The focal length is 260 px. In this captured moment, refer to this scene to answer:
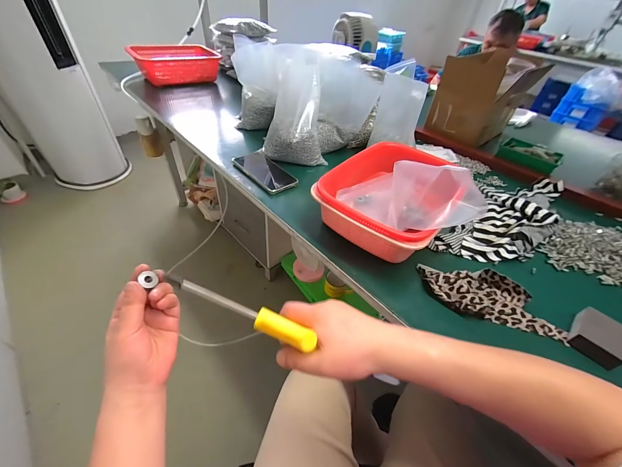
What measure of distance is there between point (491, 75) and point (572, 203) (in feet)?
1.274

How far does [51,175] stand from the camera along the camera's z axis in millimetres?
1615

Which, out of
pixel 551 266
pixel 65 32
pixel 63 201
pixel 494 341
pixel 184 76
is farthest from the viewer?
pixel 63 201

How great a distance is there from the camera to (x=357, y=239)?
0.456 meters

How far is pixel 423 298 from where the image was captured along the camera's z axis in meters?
0.409

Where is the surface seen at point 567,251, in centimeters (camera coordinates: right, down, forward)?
(48.2, 3.5, 49.7)

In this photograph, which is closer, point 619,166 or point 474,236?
point 474,236

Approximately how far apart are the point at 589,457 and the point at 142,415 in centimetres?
38.5

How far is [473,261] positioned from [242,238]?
1010mm

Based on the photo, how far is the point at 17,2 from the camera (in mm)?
1117

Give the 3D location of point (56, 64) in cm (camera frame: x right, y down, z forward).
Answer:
(-123.0, -81.5, 128.0)

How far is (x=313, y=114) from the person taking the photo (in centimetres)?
61.7

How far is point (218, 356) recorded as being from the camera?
97.5cm

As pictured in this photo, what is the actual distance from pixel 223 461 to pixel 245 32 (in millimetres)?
1555

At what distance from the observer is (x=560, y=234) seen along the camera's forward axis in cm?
52.5

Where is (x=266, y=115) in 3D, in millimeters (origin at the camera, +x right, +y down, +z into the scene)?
(-127, -336, 753)

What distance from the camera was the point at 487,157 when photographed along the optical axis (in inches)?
30.30

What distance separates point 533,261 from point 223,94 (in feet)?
4.626

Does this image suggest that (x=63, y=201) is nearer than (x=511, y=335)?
No

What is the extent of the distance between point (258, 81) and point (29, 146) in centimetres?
177.4

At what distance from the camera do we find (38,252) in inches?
55.38

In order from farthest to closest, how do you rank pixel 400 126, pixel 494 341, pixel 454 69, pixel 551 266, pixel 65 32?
pixel 65 32, pixel 454 69, pixel 400 126, pixel 551 266, pixel 494 341

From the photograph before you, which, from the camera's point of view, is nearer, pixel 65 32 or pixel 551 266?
pixel 551 266
